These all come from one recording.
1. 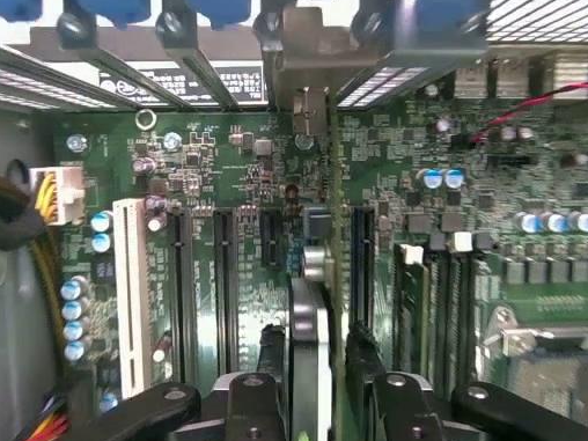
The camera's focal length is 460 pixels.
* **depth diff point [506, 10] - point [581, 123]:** -7.8 centimeters
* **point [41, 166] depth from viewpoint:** 19.7 centimeters
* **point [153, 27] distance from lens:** 9.0 centimeters
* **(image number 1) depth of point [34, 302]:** 19.6 centimeters
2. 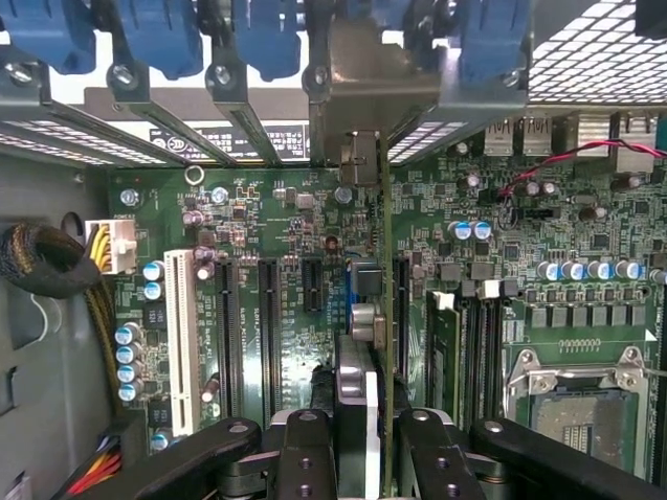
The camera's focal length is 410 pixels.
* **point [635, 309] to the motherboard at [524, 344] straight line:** 5.6 centimeters
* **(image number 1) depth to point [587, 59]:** 17.4 centimeters
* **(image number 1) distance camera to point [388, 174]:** 20.6 centimeters
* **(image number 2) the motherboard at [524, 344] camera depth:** 20.8 centimeters
